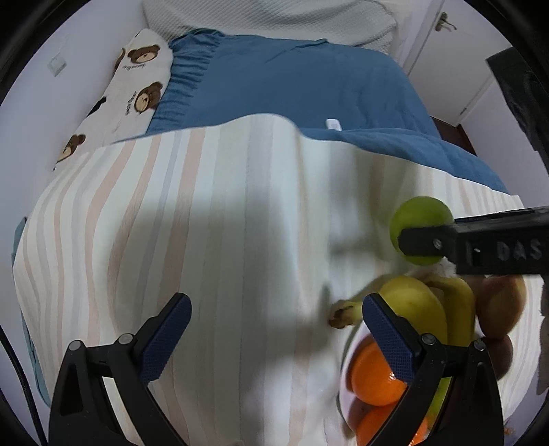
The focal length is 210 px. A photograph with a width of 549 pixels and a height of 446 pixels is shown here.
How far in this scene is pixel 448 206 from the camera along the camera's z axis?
172 millimetres

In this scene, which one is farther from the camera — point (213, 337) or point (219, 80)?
point (219, 80)

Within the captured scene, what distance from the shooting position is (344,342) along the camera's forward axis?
0.137 m

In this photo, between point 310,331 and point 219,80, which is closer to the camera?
point 310,331

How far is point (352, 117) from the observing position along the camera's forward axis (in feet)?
1.983

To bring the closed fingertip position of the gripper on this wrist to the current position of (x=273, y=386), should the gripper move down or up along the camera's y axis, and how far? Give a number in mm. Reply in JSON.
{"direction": "down", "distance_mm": 68}

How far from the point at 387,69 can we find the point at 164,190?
46.17 inches

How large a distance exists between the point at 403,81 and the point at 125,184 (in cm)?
116.6

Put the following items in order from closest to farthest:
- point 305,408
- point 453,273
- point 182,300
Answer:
point 182,300, point 305,408, point 453,273

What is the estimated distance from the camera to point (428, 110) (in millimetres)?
1253

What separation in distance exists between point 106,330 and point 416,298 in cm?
23.4

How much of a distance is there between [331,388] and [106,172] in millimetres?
261

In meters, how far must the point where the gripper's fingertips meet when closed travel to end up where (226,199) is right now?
0.066

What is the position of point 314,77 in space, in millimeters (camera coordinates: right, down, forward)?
(153, -614, 662)

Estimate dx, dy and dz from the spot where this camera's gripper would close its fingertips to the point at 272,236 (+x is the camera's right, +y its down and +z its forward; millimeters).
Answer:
(-2, -32, 1)

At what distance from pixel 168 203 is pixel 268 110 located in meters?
0.599

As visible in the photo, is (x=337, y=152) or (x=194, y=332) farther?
(x=337, y=152)

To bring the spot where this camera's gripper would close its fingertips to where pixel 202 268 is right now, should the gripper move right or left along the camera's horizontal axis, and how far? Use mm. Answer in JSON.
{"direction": "left", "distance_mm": 47}

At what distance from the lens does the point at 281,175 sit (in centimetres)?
13.5

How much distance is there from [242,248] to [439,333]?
6.18 inches

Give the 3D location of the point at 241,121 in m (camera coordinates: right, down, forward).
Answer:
(-0.025, -0.083, 0.141)

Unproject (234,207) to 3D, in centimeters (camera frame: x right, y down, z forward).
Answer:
(-2.7, -1.6, 13.8)

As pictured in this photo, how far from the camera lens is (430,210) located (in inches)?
4.22

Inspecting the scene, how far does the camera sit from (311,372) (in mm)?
122

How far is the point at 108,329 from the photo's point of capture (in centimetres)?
10.9

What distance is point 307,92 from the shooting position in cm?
63.4

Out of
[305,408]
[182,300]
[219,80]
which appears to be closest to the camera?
[182,300]
